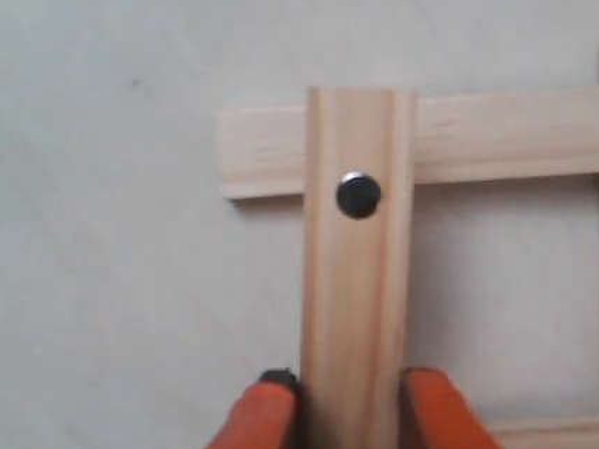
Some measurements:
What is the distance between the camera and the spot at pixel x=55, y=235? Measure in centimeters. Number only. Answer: 14.2
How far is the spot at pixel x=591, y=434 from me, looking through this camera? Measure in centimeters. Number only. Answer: 15.2
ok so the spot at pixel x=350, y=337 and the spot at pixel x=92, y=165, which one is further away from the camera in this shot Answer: spot at pixel x=92, y=165
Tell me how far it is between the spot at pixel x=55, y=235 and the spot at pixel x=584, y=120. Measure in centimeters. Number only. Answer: 10.9
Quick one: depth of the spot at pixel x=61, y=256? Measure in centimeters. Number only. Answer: 14.3
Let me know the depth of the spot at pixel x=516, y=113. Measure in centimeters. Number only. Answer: 13.9
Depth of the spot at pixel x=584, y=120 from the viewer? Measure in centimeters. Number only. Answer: 14.0
